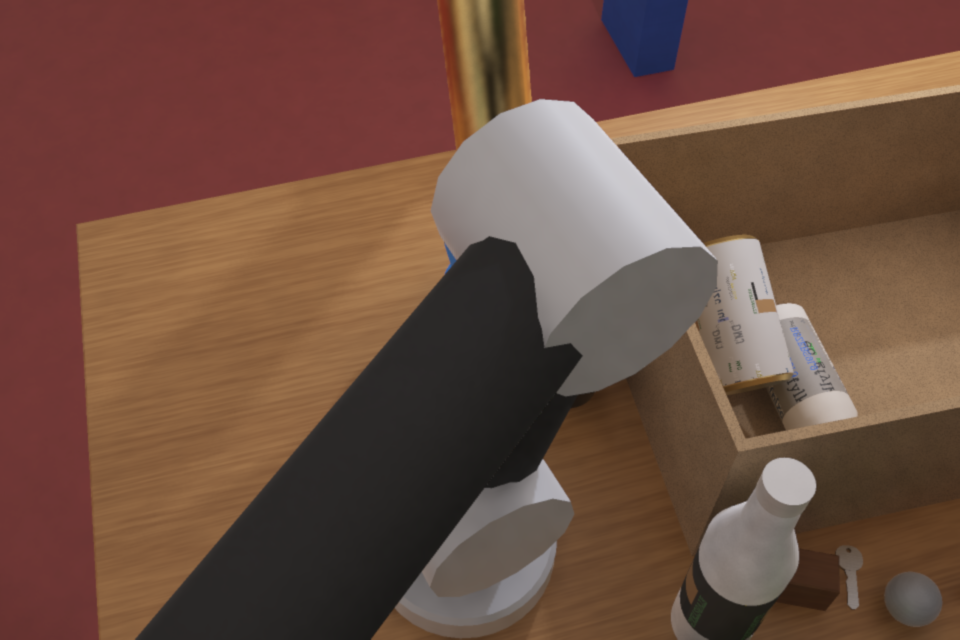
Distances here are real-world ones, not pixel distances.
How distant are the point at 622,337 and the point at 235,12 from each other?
6.874ft

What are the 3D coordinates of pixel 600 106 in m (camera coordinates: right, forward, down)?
(0.265, 2.156, -0.470)

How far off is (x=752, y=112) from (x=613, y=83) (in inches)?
45.61

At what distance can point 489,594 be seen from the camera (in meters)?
0.720

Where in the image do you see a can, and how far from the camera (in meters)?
[743,319], 0.778 meters

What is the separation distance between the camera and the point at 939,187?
955mm

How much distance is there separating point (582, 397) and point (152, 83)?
1.692 m

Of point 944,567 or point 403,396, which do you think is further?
point 944,567

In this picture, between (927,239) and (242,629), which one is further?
(927,239)

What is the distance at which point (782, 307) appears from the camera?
84.6cm

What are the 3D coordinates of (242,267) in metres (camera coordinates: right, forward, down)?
(-0.230, 0.949, -0.051)

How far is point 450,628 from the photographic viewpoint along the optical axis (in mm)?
717

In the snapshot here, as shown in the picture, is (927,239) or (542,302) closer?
(542,302)

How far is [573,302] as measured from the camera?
459 mm

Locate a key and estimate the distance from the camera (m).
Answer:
(850, 569), 0.766 m

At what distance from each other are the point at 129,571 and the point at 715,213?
1.945ft

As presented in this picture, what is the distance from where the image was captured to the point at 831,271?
94.5cm

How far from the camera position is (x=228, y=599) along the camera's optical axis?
41.3 cm

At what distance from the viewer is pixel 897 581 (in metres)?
0.731
